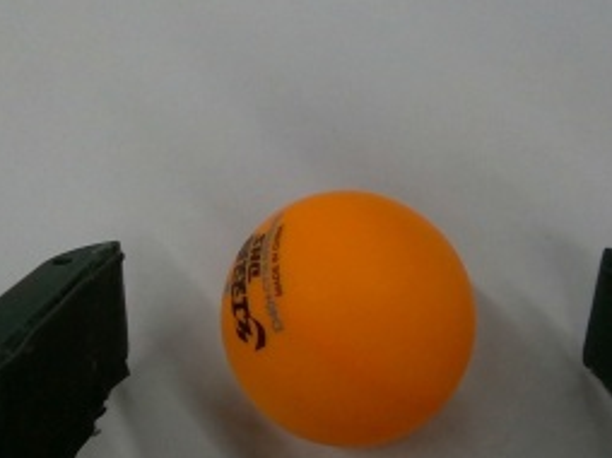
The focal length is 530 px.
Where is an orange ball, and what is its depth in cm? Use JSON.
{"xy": [348, 300], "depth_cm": 7.0}
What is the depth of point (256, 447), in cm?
9.5
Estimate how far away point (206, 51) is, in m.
0.14
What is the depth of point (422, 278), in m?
0.07
